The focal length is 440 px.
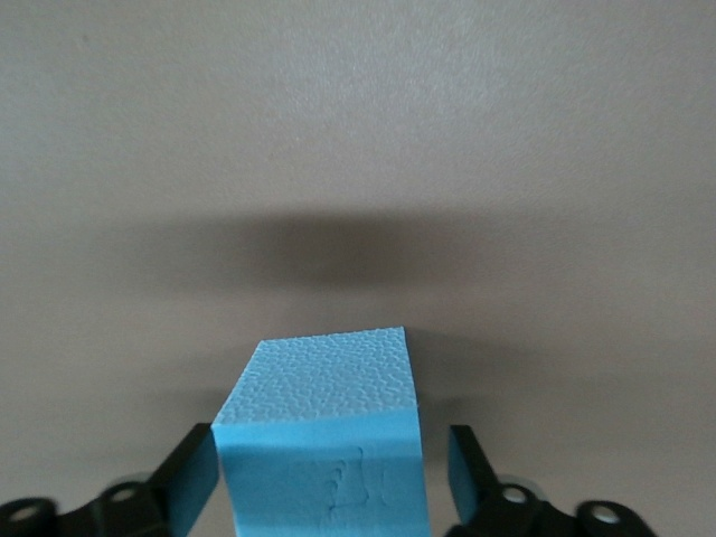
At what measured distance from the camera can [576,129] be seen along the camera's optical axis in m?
0.153

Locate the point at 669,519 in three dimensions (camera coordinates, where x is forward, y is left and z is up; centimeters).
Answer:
(20.1, -14.4, -11.5)

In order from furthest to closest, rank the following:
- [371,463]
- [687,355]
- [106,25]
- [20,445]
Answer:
[20,445]
[687,355]
[106,25]
[371,463]

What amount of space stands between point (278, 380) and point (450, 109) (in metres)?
0.112

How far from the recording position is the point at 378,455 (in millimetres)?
126

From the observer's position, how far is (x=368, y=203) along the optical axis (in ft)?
0.534

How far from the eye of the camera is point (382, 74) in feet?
0.492

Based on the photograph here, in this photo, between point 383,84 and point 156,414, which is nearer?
point 383,84

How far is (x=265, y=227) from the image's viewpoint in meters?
0.167

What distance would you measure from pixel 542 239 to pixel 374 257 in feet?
0.211

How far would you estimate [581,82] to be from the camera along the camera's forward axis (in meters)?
0.149

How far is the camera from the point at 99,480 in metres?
0.204

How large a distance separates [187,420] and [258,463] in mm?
81

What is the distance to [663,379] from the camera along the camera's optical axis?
0.593ft

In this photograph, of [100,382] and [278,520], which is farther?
[100,382]

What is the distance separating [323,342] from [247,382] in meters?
0.035

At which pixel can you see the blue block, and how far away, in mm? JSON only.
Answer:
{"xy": [324, 446], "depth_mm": 126}

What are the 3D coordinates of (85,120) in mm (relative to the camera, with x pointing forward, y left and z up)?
(157, 101, 56)
